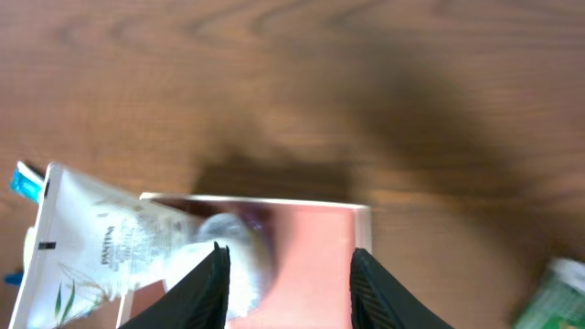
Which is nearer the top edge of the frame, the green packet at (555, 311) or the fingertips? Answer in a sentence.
The fingertips are nearer the top of the frame than the green packet at (555, 311).

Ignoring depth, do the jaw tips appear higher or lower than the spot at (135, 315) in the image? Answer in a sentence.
In the image, the jaw tips appear higher than the spot at (135, 315).

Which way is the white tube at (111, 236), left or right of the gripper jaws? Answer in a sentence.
Measured against the claw, the white tube at (111, 236) lies left.

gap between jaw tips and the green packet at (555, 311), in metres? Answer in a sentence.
Right now, the green packet at (555, 311) is 0.305 metres from the gripper tips.

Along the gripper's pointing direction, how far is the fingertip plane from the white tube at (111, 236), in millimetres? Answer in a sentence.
The along-axis distance from the fingertips to the white tube at (111, 236) works out to 63 millimetres.

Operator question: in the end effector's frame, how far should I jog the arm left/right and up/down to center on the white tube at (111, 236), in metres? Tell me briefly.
Move the gripper 0.102 metres left and 0.036 metres down.

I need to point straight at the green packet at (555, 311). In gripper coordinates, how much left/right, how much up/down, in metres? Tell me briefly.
Shift 0.235 metres right and 0.157 metres down.

